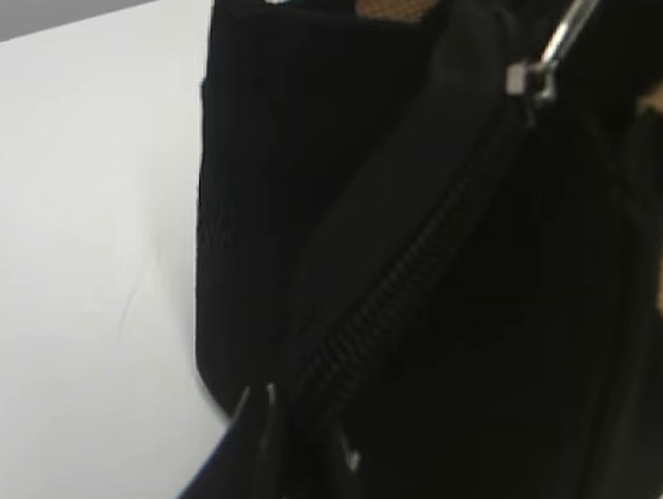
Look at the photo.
**Question:** Which one is closer to the lens, point column 113, row 154 or point column 133, row 22, in this image?
**Answer:** point column 113, row 154

**Question:** Length of the straight line joining point column 13, row 417 and point column 95, row 115 (centimetres)? Leave out the unit.
**Answer:** 19.7

**Question:** Depth check: which is nearer the camera, point column 22, row 68 or point column 196, row 165?
**Answer:** point column 196, row 165

**Question:** Is point column 13, row 417 in excess of 19 cm from the lens? Answer yes or no.
**Answer:** Yes.

**Question:** Distance from point column 22, row 68 to point column 133, row 22 (centimetres)? Leave out the unit.
**Answer:** 8.1

**Question:** Work out how far point column 191, row 118 is from the camera's viewpoint. Measure in centimetres. Leave out the unit.
**Answer:** 41.7

**Question:** I want to know how far point column 95, row 115 is from the camera. Measure in centimetres. Leave out the unit.
**Answer:** 42.2

